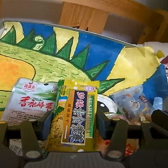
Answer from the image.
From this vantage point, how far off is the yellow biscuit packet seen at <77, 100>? 158 mm
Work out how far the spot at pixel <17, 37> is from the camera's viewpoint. 261 mm
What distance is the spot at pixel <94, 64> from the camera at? 265 mm
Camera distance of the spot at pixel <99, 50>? 279 mm
